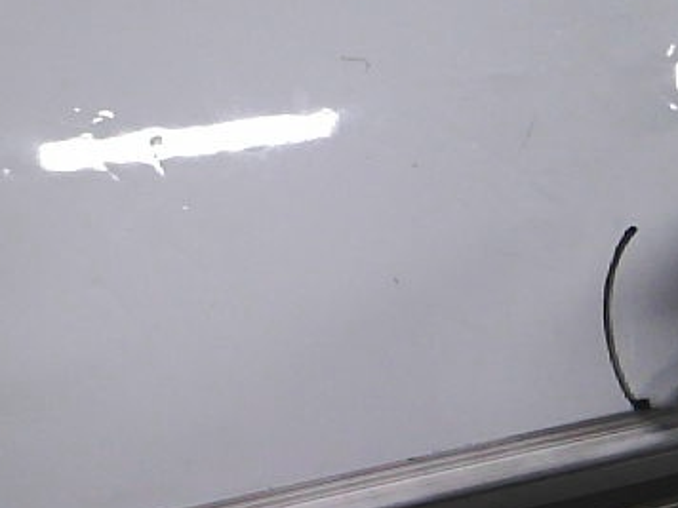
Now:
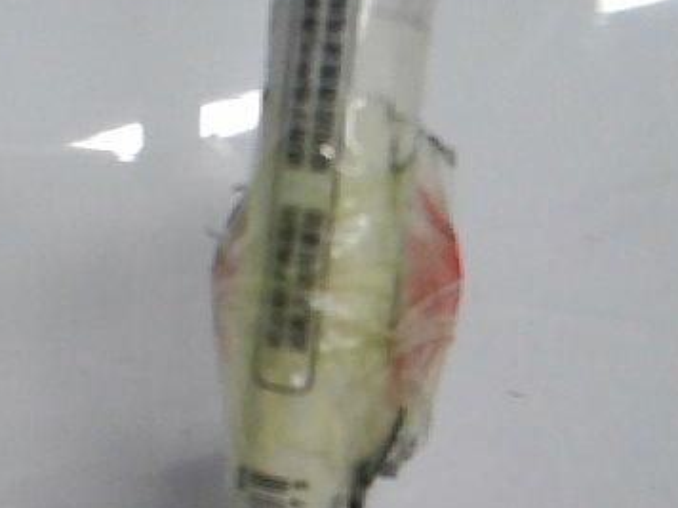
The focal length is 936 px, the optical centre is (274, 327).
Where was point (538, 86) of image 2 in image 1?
[455, 11]
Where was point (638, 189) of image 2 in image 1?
[497, 70]
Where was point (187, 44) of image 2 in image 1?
out of view
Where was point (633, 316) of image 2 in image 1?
[487, 133]
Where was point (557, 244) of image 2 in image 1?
[455, 89]
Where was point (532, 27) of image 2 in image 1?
out of view
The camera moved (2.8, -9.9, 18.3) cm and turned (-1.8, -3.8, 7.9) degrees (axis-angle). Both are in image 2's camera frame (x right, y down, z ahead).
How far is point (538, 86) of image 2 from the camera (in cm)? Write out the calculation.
In image 1: (455, 11)
Lens distortion: small
With the camera's turn undone = (455, 11) rotated by (1.8, 3.8, -7.9) degrees = (474, -54)
Parallax in y = -54 - 86 = -140 px
Pixels from centre = -54 - 327 = -381 px
Depth = (focal length × move down - pixels from centre × move ahead) / parallax = (936 × (-9.9) - (-381) × 18.3) / (-140) = (-9266.4 - (-6972.3)) / (-140) = -2294.1 / (-140) = 16.4 cm
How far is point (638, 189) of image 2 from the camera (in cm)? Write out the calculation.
In image 1: (497, 70)
Lens distortion: small
With the camera's turn undone = (497, 70) rotated by (1.8, 3.8, -7.9) degrees = (525, 0)
Parallax in y = 0 - 189 = -189 px
Pixels from centre = 0 - 327 = -327 px
Depth = (focal length × move down - pixels from centre × move ahead) / parallax = (936 × (-9.9) - (-327) × 18.3) / (-189) = (-9266.4 - (-5984.1)) / (-189) = -3282.3 / (-189) = 17.4 cm
